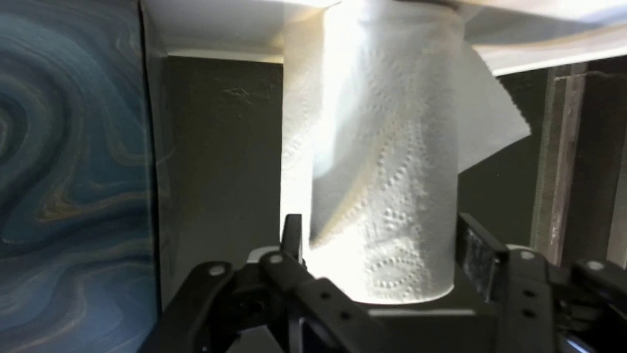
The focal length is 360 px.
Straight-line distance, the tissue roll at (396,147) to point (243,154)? 168 mm
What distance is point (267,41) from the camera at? 197 mm
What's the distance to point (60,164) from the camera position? 120 mm
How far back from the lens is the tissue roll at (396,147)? 130 mm
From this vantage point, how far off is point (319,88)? 149 mm
